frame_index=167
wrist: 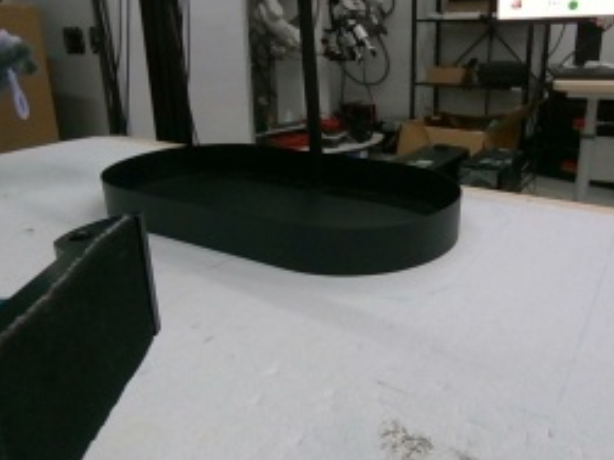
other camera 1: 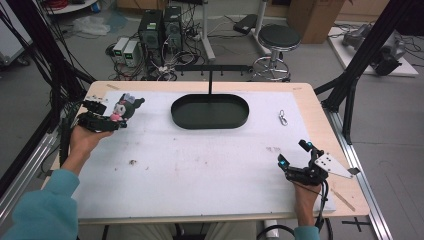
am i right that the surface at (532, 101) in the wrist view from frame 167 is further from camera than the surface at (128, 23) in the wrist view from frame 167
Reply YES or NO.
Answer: YES
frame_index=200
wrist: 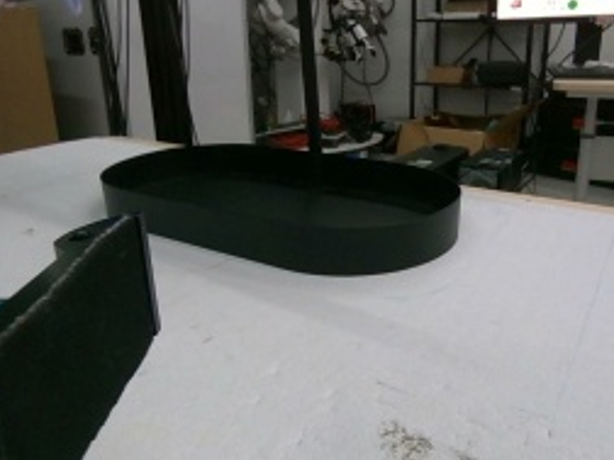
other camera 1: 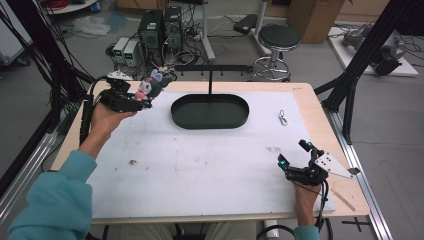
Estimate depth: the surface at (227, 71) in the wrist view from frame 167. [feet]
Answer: 8.6
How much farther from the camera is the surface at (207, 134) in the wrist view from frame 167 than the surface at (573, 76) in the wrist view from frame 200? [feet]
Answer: 4.0
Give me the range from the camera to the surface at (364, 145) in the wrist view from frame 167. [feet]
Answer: 10.3
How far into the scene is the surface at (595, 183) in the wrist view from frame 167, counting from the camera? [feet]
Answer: 8.4
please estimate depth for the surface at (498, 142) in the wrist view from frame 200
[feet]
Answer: 8.4
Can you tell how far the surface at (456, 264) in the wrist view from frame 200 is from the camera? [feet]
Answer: 1.0
